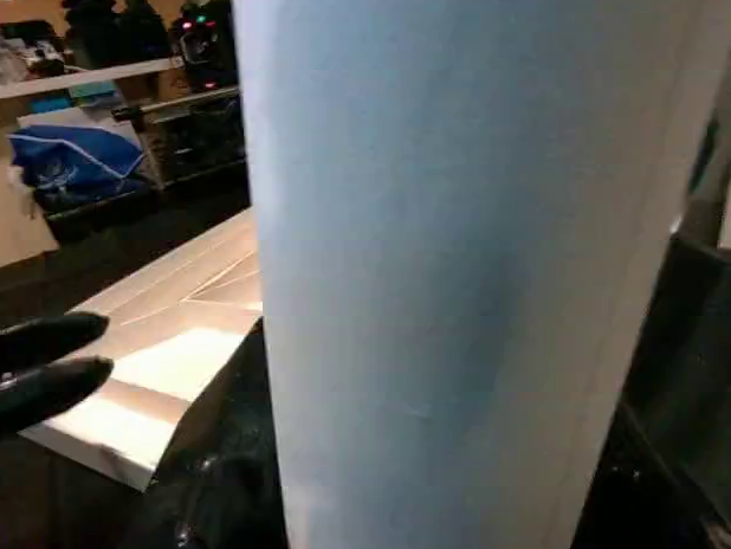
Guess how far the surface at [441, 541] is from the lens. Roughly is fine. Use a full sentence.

In this image, the depth of the surface at [441, 541] is roughly 6 cm.

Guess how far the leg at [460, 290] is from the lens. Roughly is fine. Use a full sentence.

In this image, the depth of the leg at [460, 290] is roughly 5 cm.

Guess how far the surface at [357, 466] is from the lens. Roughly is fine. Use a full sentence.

In this image, the depth of the surface at [357, 466] is roughly 6 cm.

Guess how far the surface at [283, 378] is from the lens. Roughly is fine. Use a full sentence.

In this image, the depth of the surface at [283, 378] is roughly 6 cm.

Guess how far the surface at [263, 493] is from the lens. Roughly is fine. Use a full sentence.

In this image, the depth of the surface at [263, 493] is roughly 7 cm.

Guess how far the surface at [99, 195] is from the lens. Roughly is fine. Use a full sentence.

In this image, the depth of the surface at [99, 195] is roughly 138 cm.

